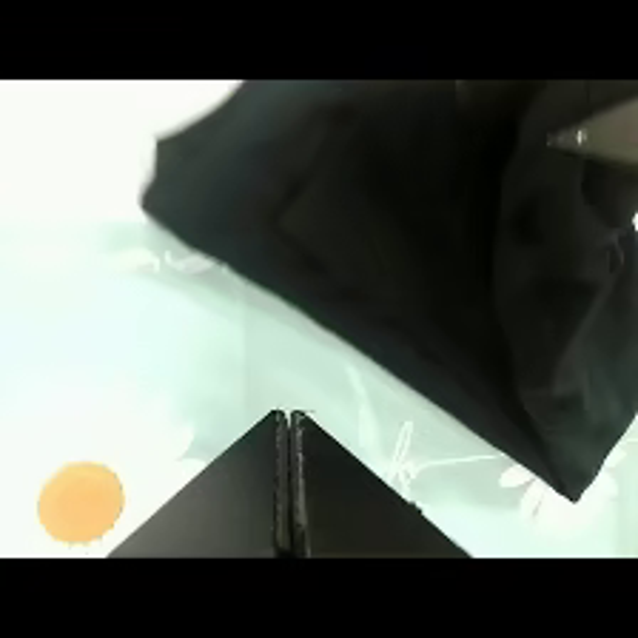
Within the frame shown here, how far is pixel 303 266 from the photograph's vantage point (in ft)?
1.195

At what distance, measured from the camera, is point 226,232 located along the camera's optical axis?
344 millimetres

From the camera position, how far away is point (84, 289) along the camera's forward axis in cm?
31.1

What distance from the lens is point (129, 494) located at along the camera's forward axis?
0.317m

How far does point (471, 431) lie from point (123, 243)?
0.770ft

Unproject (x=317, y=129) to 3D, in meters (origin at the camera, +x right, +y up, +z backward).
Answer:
(0.011, 0.107, -0.365)

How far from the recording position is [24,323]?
0.298 m

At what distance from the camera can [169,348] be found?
329 mm

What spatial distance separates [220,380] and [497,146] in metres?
0.223

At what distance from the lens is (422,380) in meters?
0.401

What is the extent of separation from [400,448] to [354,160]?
16.4cm

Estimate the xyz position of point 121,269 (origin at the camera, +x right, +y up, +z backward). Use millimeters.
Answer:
(-82, 29, -320)

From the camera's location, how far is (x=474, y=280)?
0.414 m

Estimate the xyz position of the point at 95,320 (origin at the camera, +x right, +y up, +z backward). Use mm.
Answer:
(-92, 5, -313)

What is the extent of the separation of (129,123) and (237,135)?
2.14 inches

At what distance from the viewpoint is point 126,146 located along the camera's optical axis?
0.322 metres

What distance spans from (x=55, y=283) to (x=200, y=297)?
68 mm

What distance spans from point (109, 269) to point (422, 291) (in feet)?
0.588
